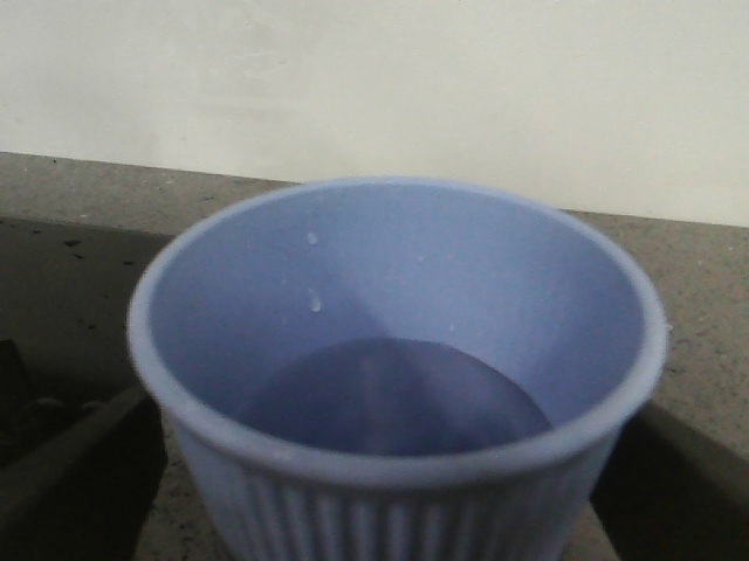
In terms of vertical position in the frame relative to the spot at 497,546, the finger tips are further up.
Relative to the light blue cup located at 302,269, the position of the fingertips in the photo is lower.
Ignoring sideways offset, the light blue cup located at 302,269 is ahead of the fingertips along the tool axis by 0.014 meters.
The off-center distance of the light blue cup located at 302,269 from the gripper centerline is 0.017 meters to the left.
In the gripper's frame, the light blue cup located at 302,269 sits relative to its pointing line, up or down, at 0.029 meters up.
